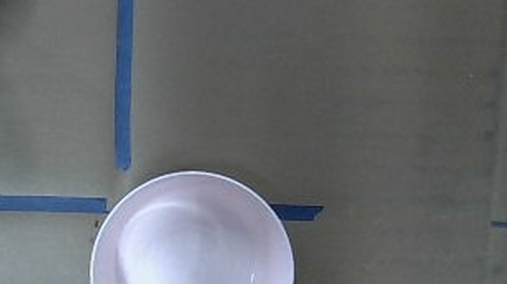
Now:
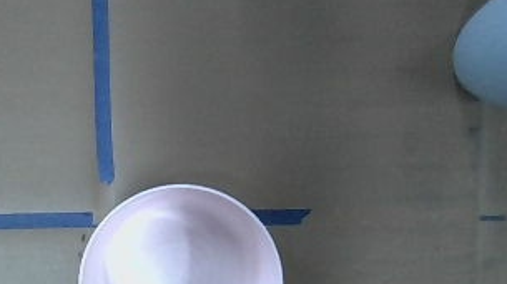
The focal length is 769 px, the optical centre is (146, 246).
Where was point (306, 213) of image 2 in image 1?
[320, 210]
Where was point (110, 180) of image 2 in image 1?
[126, 166]
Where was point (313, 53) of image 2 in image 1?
[333, 52]
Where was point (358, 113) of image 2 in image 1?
[375, 113]
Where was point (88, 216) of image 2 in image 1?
[102, 202]
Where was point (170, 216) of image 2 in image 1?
[184, 206]
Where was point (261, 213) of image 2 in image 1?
[276, 207]
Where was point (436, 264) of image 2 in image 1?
[446, 268]
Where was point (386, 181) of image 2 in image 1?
[400, 182]
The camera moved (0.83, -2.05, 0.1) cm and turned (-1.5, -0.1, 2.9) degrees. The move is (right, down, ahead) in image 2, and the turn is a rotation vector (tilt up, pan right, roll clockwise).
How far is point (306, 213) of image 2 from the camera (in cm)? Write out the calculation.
Same point in image 1: (320, 210)
Lens distortion: small
With the camera's turn undone = (320, 210) rotated by (1.5, 0.1, -2.9) degrees = (319, 181)
Shift in y = 181 - 213 = -32 px
Pixels from centre = 181 - 246 = -65 px
Depth = (focal length * move down - pixels from centre * move ahead) / shift = (769 * (-2.05) - (-65) * 0.1) / (-32) = (-1576.45 - (-6.5)) / (-32) = -1569.95 / (-32) = 49.1 cm
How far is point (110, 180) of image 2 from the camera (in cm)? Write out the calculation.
Same point in image 1: (126, 166)
Lens distortion: small
With the camera's turn undone = (126, 166) rotated by (1.5, 0.1, -2.9) degrees = (123, 147)
Shift in y = 147 - 180 = -33 px
Pixels from centre = 147 - 246 = -99 px
Depth = (focal length * move down - pixels from centre * move ahead) / shift = (769 * (-2.05) - (-99) * 0.1) / (-33) = (-1576.45 - (-9.9)) / (-33) = -1566.55 / (-33) = 47.5 cm
